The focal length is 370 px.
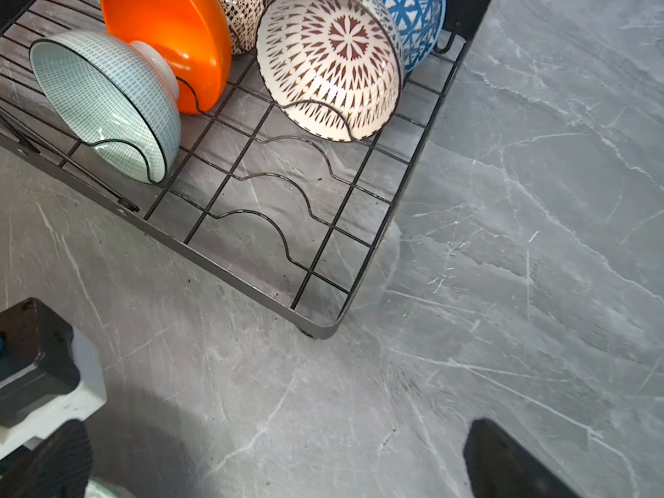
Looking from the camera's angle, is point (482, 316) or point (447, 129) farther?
point (447, 129)

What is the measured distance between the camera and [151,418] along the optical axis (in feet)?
0.810

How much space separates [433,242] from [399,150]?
79 millimetres

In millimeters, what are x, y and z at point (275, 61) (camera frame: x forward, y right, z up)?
(285, -47, 141)

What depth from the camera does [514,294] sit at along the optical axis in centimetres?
29.4

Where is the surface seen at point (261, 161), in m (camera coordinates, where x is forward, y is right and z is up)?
(0.310, -0.063, 0.071)

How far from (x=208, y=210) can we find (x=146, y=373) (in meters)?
0.119

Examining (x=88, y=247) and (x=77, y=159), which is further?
(x=77, y=159)

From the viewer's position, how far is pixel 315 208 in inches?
11.87

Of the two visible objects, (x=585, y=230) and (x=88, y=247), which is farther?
(x=585, y=230)

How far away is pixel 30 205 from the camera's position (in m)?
0.284

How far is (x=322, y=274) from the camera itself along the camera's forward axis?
11.23 inches

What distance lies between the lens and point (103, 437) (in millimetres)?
241

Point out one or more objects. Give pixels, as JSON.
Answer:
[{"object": "mint", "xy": [105, 95]}]

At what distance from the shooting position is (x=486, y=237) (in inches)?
12.04

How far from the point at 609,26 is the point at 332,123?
0.954 ft

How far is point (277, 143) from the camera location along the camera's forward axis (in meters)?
0.317

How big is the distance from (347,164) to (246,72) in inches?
4.77
